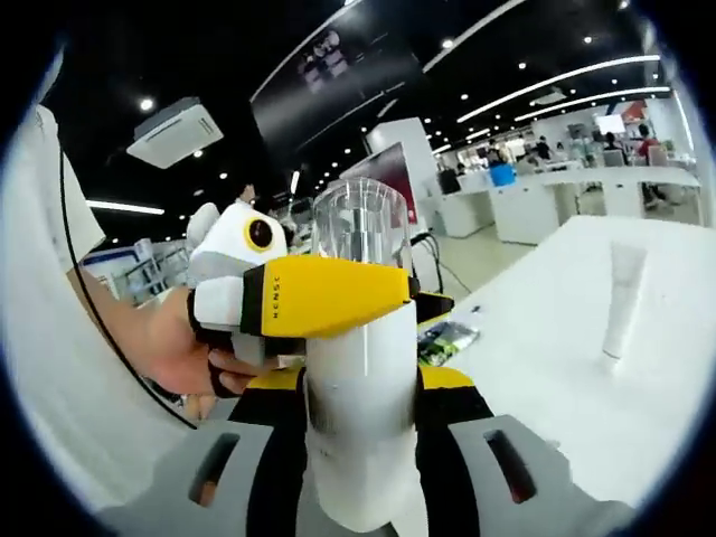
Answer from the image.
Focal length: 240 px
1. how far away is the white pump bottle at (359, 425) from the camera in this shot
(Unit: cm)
7 cm
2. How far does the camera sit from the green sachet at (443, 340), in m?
0.43 m
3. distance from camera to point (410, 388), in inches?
3 in
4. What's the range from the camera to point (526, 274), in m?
0.52 m
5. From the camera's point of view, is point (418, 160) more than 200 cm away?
yes
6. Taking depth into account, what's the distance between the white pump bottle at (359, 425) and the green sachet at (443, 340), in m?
0.40 m
